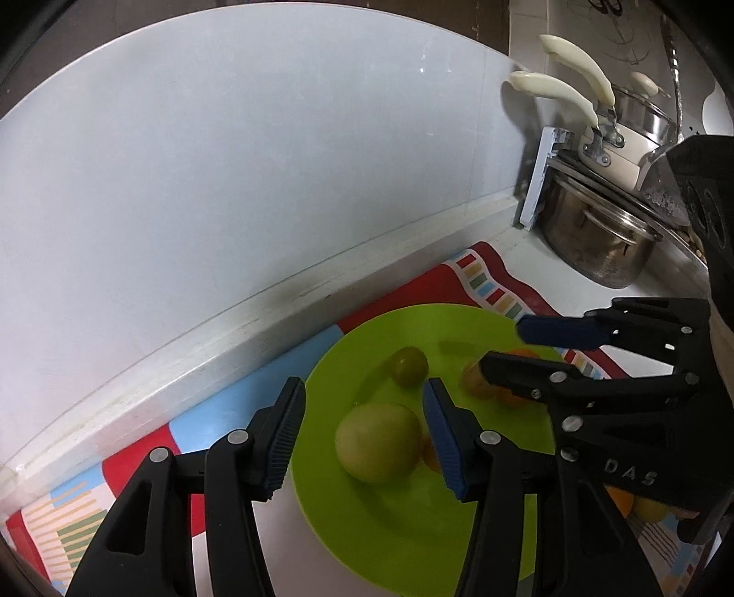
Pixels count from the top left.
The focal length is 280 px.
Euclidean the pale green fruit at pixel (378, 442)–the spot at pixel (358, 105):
20 centimetres
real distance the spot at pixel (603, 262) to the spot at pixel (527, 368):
30 centimetres
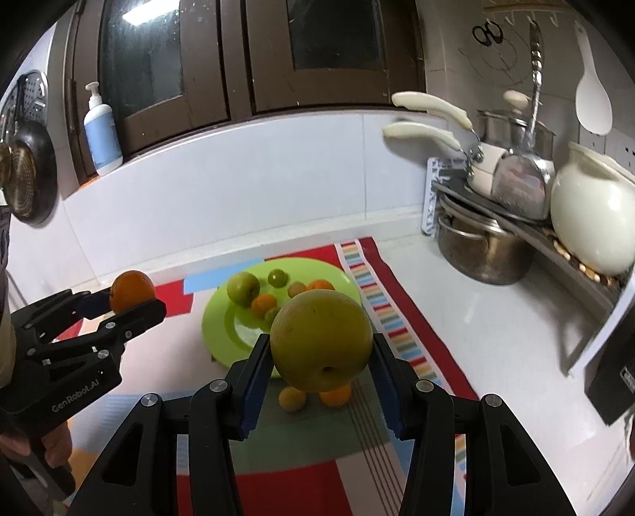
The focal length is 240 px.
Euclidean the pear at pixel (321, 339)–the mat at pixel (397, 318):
24 centimetres
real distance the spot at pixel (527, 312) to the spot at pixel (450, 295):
14 centimetres
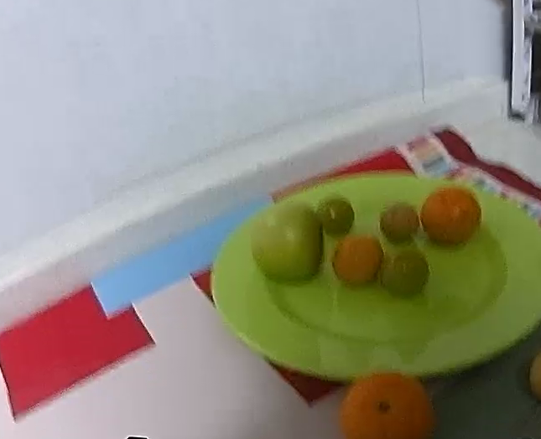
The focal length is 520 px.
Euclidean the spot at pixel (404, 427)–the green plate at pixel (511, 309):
11 centimetres
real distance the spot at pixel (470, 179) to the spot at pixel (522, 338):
22 centimetres
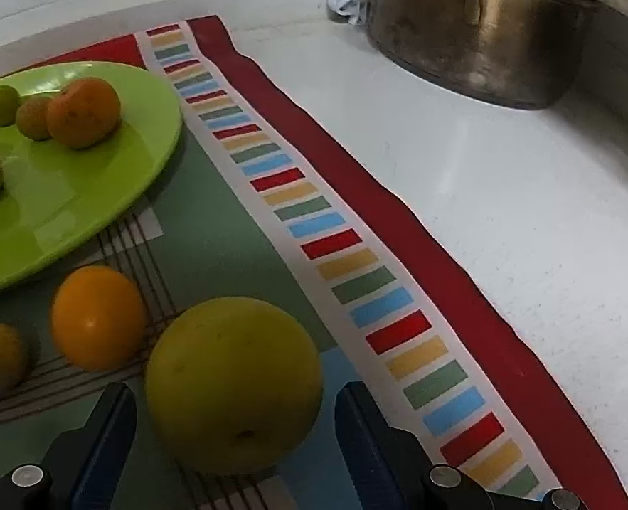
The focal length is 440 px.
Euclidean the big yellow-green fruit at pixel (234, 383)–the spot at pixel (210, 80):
25 centimetres
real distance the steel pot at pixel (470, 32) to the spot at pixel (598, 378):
24 centimetres
